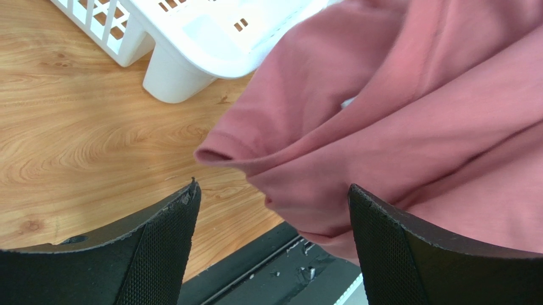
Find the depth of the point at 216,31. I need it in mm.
About 311 mm.

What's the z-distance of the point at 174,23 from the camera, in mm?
218 mm or so.

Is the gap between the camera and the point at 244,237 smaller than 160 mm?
no

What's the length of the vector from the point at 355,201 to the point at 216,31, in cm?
About 26.3 cm, straight-line.

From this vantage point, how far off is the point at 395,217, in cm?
The depth is 9.7 cm.

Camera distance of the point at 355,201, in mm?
It's 135 mm away.

